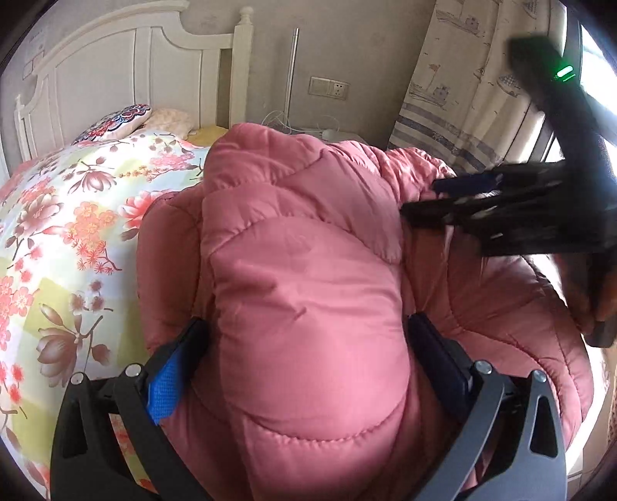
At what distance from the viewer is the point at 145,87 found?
61.8cm

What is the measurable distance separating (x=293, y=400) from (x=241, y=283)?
0.04 meters

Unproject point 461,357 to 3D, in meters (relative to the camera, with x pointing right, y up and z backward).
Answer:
(0.057, -0.038, -0.068)

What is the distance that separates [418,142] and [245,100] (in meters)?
0.68

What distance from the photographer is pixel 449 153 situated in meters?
0.61

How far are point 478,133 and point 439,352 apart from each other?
29.26 inches

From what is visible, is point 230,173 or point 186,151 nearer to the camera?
point 230,173

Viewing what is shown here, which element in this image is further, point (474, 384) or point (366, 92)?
point (366, 92)

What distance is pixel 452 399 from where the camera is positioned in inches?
2.38

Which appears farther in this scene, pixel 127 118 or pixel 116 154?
pixel 127 118

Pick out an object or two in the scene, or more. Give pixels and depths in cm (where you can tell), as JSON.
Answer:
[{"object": "wall socket", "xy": [327, 87], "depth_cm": 80.8}, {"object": "puffy pink quilted coat", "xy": [308, 238]}, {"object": "white headboard", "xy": [116, 73]}, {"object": "patterned curtain", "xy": [463, 76]}]

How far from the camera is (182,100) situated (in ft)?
2.34

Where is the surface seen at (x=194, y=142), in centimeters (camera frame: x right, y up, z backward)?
(-39.6, 39.8, -70.2)

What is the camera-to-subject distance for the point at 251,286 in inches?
2.80

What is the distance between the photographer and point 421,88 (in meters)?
0.60

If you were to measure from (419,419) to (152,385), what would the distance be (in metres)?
0.10

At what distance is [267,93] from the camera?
0.80 m

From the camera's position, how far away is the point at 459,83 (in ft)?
1.68
